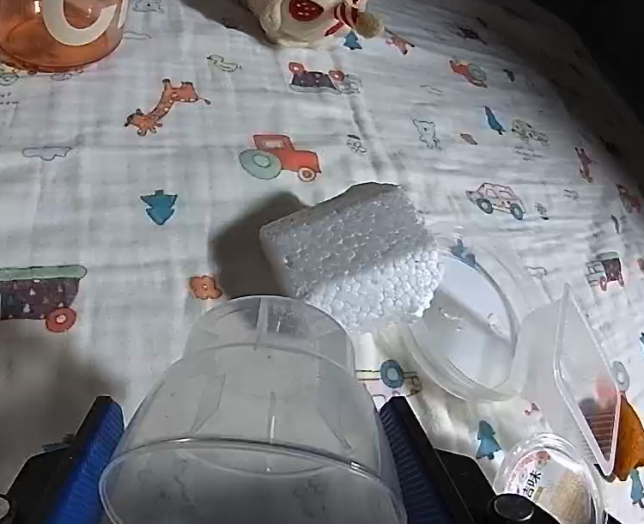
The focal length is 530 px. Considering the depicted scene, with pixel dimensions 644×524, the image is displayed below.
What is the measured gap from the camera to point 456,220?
0.989ft

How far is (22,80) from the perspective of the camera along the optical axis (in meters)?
0.223

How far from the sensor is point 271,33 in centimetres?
31.4

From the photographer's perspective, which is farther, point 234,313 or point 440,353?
point 440,353

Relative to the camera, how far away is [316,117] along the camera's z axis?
0.978ft

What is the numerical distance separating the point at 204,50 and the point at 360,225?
0.161 meters

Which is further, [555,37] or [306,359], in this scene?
[555,37]

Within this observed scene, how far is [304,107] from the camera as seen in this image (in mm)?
299

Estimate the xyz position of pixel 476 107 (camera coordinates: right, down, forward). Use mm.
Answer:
(126, -122, 399)

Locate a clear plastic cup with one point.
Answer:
(260, 436)

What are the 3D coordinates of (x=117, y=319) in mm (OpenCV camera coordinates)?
(-74, 21, 182)

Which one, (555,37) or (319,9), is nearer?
(319,9)

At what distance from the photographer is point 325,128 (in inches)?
11.68

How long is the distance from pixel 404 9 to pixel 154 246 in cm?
37.7

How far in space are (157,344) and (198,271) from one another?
0.123ft

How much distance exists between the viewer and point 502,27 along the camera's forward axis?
1.809 feet

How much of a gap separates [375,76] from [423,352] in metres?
0.207

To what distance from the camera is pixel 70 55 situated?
0.746 feet
